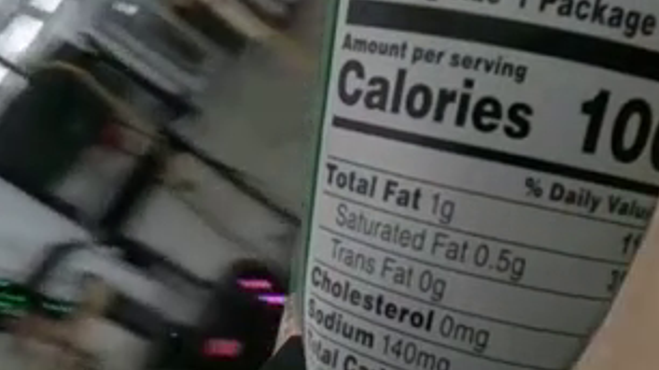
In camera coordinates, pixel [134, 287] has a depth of 2.969 m.
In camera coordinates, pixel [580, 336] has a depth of 0.066 m.
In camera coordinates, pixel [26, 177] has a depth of 2.639 m.
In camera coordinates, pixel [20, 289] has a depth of 3.127 m.
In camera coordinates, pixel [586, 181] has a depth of 0.061 m.
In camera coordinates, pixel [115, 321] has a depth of 2.723 m.
